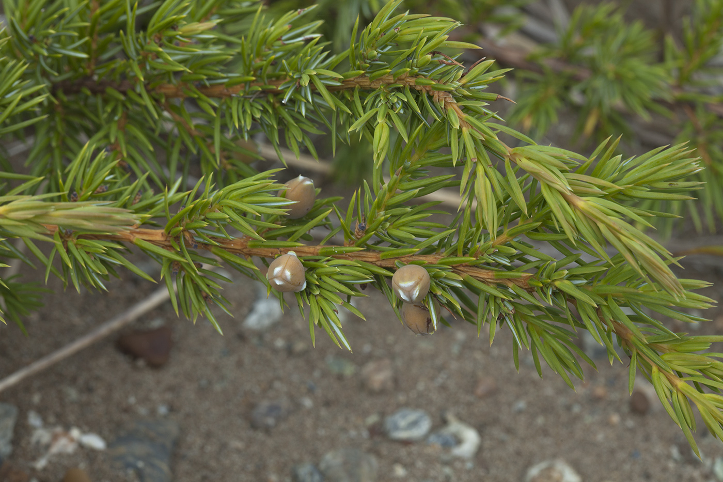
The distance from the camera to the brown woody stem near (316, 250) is 165 millimeters.
